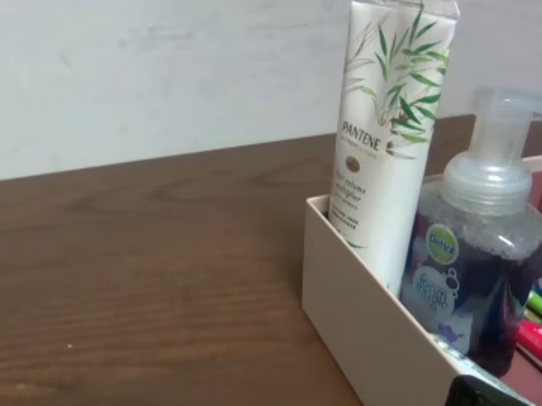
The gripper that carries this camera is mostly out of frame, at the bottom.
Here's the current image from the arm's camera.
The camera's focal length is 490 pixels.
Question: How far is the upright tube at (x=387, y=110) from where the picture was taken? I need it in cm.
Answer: 24.1

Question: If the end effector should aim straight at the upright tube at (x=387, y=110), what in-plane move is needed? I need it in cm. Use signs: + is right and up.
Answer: +9.3, +2.0

